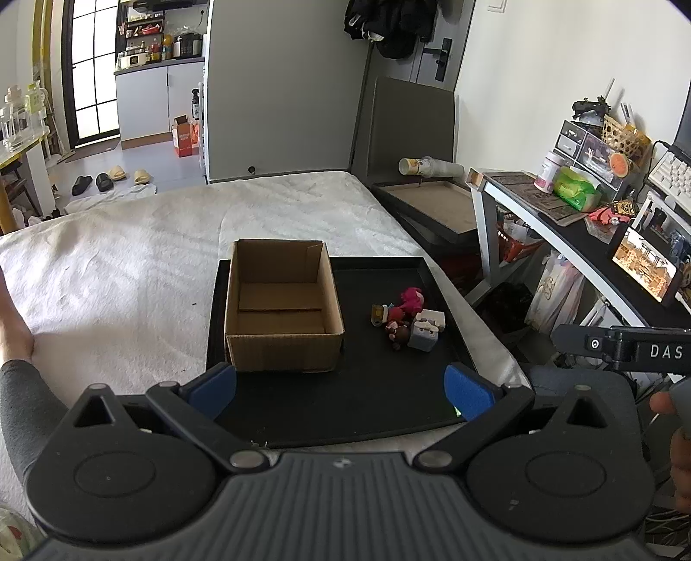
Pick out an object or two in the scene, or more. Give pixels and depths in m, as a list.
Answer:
- desk (574,241): 0.430 m
- black tray (367,388): 0.439 m
- chair (412,122): 1.024 m
- white blanket (129,258): 0.571 m

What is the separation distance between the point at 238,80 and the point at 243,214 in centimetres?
120.7

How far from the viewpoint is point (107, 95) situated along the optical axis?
197.5cm

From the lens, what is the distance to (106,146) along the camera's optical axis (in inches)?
84.27

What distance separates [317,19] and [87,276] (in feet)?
5.40

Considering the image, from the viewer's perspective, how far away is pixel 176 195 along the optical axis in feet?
2.50

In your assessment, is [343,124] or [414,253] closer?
[414,253]

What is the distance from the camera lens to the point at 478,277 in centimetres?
98.4

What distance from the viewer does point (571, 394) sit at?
0.250ft

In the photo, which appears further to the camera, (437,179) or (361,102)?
(361,102)

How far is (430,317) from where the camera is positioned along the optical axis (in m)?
0.51

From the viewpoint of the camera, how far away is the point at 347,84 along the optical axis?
1.60m

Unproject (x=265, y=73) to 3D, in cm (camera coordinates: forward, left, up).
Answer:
(141.7, 41.0, 116.6)

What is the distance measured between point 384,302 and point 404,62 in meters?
1.34

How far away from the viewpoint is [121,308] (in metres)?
0.47

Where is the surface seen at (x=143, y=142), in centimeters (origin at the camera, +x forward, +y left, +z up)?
(212.9, 167.1, 123.5)

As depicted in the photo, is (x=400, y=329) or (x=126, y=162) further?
(x=126, y=162)

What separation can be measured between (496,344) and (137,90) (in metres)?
2.95
